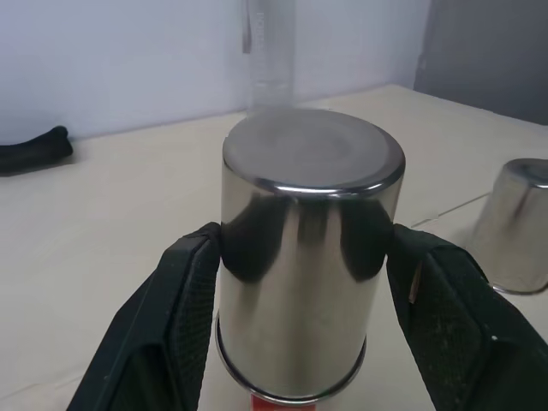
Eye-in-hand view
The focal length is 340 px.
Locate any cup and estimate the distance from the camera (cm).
<304, 258>, 8.2 centimeters
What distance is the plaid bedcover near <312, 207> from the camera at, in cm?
No plaid bedcover visible.
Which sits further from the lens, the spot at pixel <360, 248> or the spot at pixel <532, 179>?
The spot at pixel <532, 179>.
